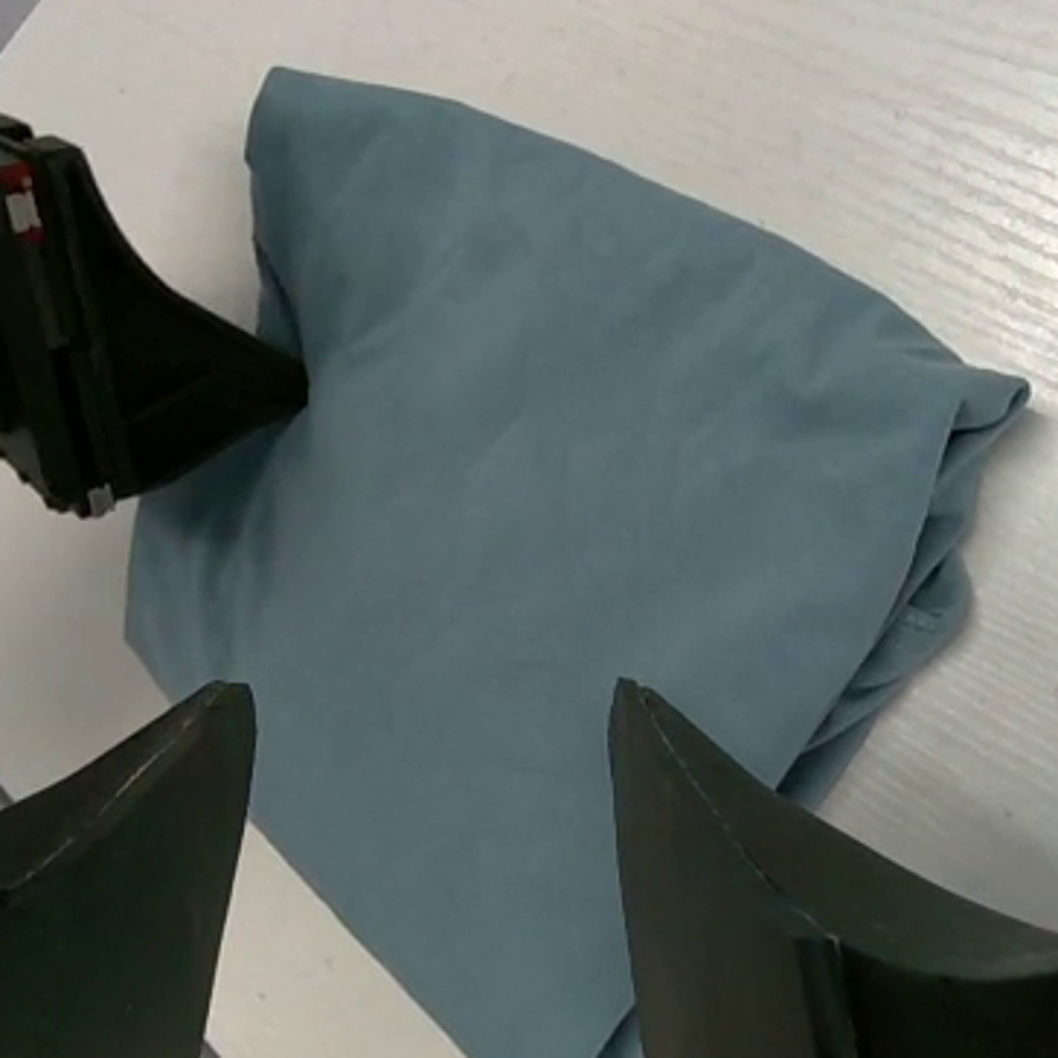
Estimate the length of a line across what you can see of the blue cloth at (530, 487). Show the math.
True span ≈ 23.2 cm
Edges: (296, 868), (703, 207)
Apparent span = √((703 − 296)² + (868 − 207)²) = 776 px
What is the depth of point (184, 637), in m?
0.399
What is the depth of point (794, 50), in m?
0.289
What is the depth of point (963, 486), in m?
0.257
